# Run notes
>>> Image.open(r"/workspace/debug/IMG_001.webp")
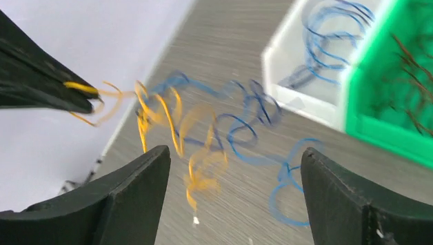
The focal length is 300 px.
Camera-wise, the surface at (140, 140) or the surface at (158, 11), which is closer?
the surface at (140, 140)

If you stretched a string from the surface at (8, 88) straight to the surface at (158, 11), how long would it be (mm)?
637mm

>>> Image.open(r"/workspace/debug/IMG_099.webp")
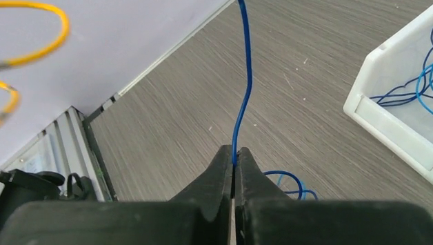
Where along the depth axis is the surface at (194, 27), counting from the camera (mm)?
641mm

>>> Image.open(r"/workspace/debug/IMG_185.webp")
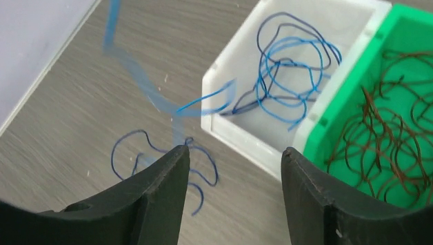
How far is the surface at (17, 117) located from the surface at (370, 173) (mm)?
554mm

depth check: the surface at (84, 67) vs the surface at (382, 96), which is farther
the surface at (84, 67)

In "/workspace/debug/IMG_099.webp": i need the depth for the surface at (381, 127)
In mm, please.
277mm

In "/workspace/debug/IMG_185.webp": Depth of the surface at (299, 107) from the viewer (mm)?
322mm

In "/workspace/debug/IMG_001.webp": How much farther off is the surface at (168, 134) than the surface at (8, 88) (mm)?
385mm

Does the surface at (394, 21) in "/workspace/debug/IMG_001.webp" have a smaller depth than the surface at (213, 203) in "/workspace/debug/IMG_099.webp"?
no

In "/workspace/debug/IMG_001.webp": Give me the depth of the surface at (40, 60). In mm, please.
171mm

